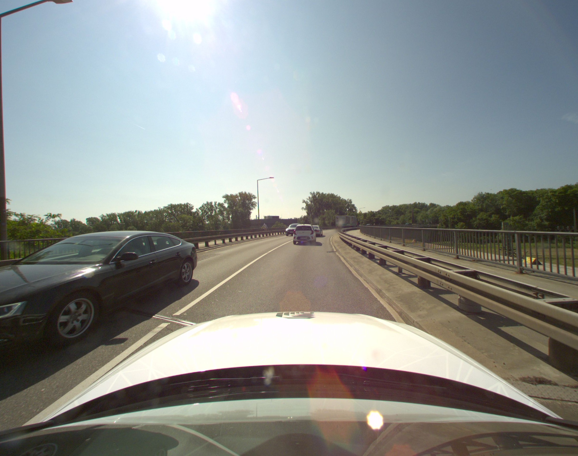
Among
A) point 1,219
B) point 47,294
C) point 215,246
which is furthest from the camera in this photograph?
point 215,246

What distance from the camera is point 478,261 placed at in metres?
7.02

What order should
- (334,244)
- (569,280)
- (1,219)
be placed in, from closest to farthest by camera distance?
(569,280) < (1,219) < (334,244)

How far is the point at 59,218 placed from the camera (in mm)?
9986

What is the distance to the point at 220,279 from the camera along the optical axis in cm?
633

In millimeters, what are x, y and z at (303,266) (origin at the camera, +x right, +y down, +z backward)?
(486, 1267, -7912)

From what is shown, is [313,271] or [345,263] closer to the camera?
[313,271]

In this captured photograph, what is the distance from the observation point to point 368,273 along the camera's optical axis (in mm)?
6356

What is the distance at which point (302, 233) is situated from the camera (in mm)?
16604

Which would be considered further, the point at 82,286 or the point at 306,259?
the point at 306,259

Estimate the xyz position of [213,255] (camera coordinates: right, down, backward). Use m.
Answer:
(-3.52, 1.28, -10.96)

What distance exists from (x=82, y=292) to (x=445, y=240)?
33.5ft

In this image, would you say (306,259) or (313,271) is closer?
(313,271)

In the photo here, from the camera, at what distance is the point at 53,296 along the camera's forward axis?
3.20 metres

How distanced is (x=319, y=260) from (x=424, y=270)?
5.20 meters

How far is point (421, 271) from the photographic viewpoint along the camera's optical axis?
14.0 feet

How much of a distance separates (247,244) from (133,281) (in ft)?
42.4

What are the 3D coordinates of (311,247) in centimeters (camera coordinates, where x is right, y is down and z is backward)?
(141, 115, -1441)

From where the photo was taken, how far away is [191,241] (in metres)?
6.45

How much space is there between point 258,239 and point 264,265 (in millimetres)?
15518

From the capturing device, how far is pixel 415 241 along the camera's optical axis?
11.2 meters

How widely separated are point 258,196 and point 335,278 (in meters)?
30.7

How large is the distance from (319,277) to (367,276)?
49.7 inches
